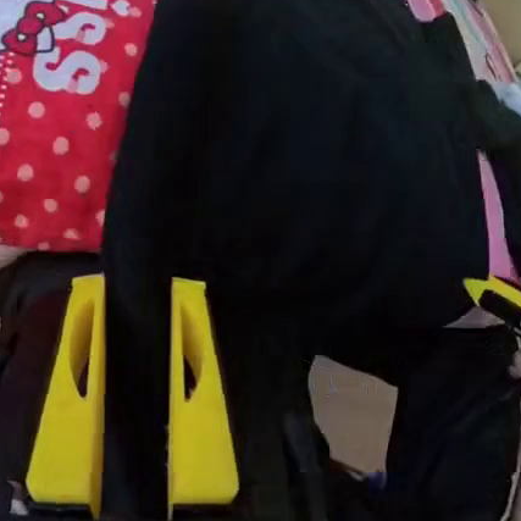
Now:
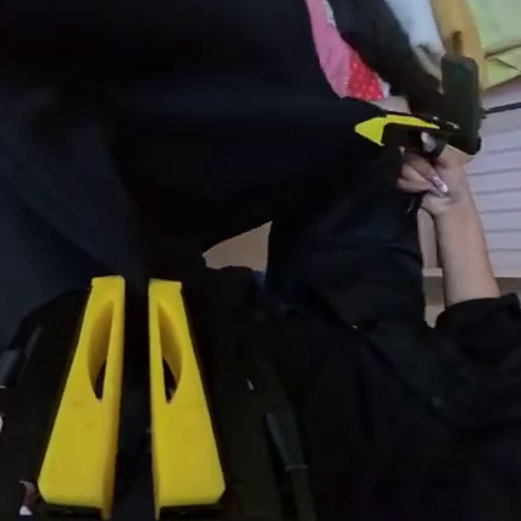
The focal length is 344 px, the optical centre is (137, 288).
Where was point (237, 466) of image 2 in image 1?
on the gripper
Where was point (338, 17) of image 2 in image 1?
[511, 227]
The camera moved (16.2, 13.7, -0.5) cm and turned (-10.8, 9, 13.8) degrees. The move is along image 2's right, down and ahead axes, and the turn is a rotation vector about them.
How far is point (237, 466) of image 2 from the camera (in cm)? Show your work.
Match in image 1: it moves with the camera, so can't triangulate
Estimated depth ~ 6.6 cm
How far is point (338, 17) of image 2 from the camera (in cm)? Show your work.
Match in image 1: (511, 227)
Lens distortion: too large to triangulate
Estimated depth ~ 39.3 cm
